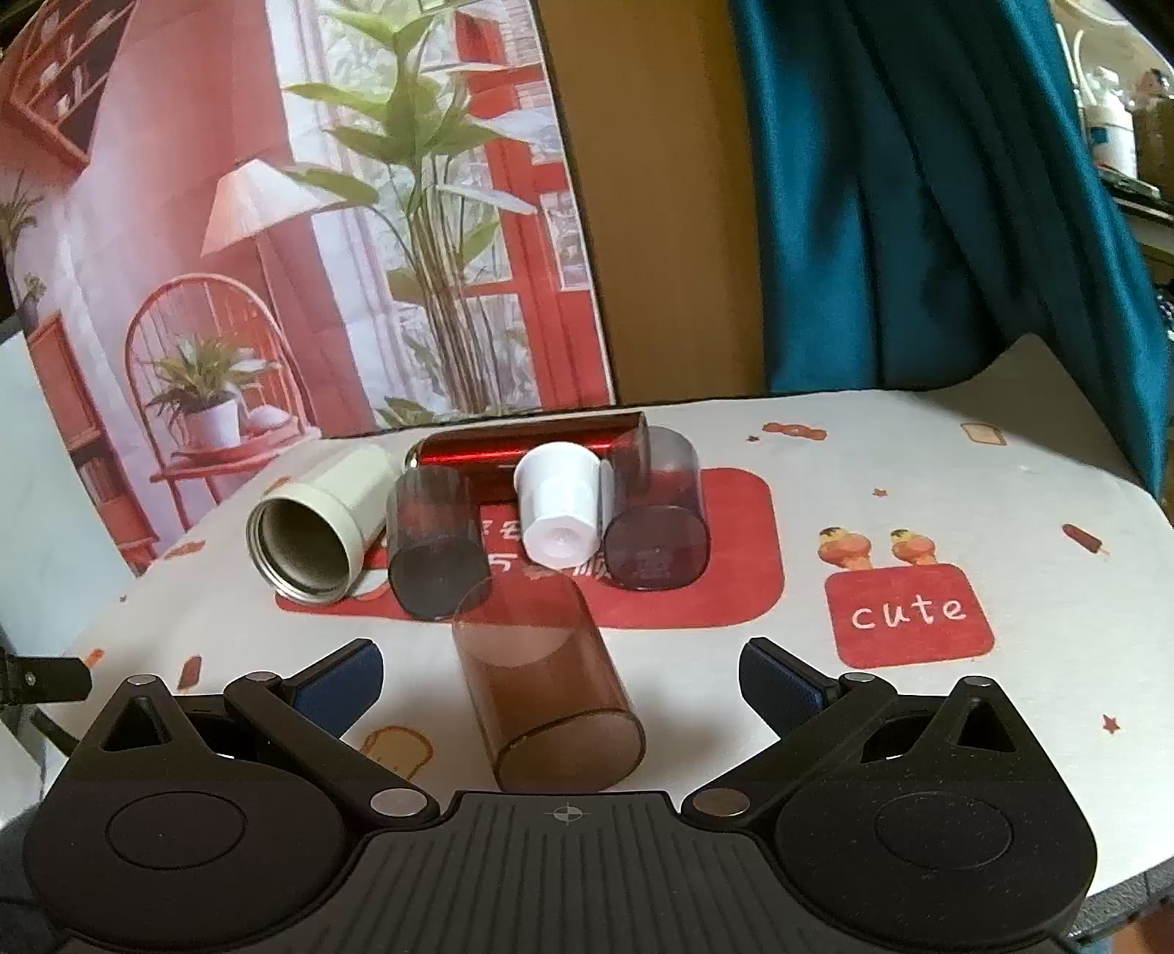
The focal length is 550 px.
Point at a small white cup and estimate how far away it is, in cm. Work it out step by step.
Pixel: (556, 478)
Opposite edges: (556, 569), (557, 442)
Span in pixels = √((557 - 556)² + (569 - 442)²) = 127 px
True span ≈ 8.5 cm
Distance from the camera = focal length × true span / span in pixels = 550 × 8.5 / 127 = 36.8 cm
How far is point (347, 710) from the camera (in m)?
0.106
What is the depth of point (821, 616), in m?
0.266
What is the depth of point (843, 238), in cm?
41.4
